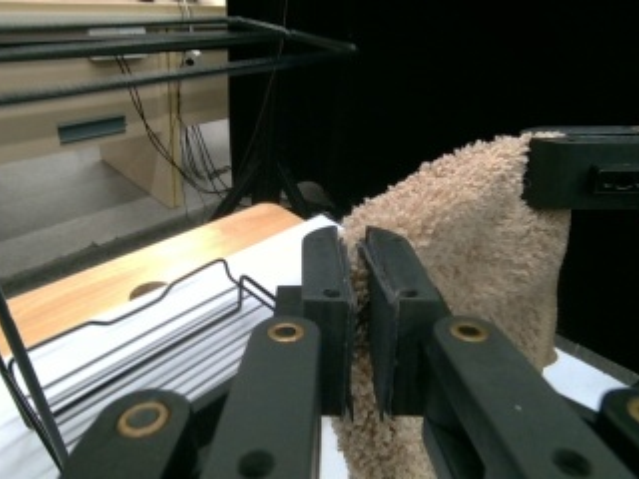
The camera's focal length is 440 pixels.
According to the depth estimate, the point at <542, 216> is 16.0 cm from the camera.
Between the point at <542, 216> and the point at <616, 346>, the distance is 127.6 cm.
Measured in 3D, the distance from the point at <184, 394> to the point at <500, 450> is 34.7 cm.
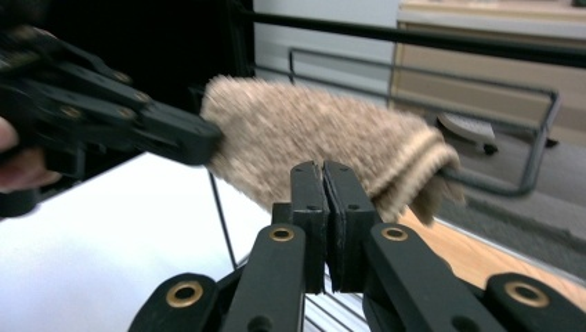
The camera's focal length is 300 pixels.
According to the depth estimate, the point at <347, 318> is 33.2 cm from the camera.
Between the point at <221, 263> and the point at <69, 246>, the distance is 23.4 cm.
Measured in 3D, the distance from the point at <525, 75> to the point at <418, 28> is 42.4 cm.
